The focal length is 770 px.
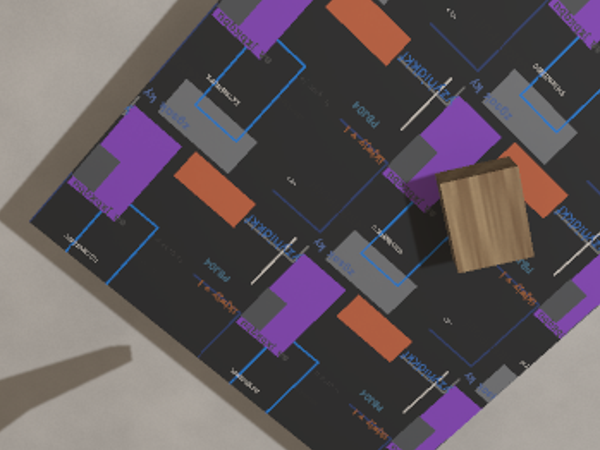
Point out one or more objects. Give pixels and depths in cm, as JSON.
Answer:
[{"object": "book", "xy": [451, 50], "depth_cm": 23.2}, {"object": "block", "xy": [485, 213], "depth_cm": 23.3}]

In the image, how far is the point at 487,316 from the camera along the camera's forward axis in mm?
258

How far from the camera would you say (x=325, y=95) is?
23.8 centimetres

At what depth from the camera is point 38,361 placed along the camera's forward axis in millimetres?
305

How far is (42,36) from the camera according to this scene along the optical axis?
26.8cm

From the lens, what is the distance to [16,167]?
0.28 m

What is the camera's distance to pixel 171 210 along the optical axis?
0.828 ft

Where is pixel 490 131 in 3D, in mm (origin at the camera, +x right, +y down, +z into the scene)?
(60, -30, 239)

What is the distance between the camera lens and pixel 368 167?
244mm

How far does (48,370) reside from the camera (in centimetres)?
30.6
